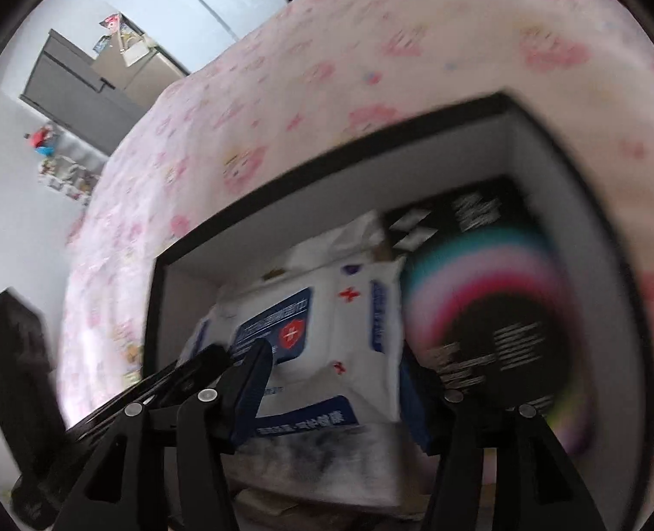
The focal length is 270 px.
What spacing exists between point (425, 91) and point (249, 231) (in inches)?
8.83

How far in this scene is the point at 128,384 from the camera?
0.31 metres

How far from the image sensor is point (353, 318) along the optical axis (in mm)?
114

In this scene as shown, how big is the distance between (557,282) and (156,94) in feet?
7.28

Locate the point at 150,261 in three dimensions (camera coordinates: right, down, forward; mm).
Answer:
(-298, -9, 377)

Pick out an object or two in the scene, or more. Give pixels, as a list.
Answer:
- rainbow ring (497,299)

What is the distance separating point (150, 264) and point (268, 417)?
0.38 metres

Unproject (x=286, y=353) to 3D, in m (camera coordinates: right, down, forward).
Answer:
(-0.019, 0.042, 0.120)

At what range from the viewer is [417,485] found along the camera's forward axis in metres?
0.11

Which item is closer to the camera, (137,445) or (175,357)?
(137,445)

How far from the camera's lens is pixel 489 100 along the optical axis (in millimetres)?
98

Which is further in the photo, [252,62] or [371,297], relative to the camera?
[252,62]

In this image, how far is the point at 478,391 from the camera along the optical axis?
0.11 meters

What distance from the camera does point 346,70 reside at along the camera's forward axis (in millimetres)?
310

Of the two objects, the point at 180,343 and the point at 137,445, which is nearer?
the point at 137,445

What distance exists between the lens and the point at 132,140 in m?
0.76

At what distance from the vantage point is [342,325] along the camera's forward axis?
114 millimetres

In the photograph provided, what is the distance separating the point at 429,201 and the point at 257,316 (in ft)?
0.43
